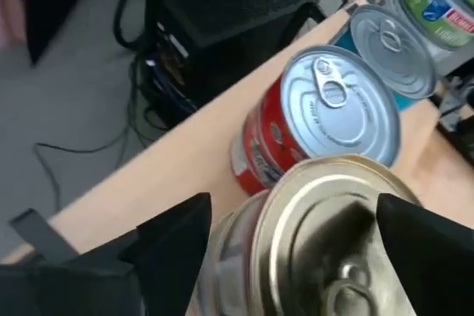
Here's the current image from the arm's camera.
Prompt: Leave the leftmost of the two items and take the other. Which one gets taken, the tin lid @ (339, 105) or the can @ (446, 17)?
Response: The can.

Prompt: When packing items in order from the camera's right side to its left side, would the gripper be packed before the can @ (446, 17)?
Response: No.

